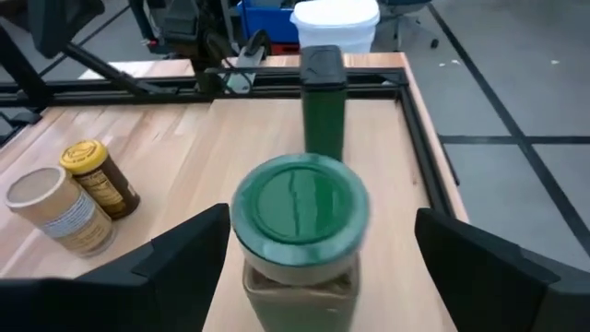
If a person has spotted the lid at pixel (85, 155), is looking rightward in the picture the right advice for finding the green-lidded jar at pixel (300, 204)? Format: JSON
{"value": "yes"}
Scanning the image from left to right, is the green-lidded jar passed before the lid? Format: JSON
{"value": "no"}
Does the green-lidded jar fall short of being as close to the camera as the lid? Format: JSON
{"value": "no"}
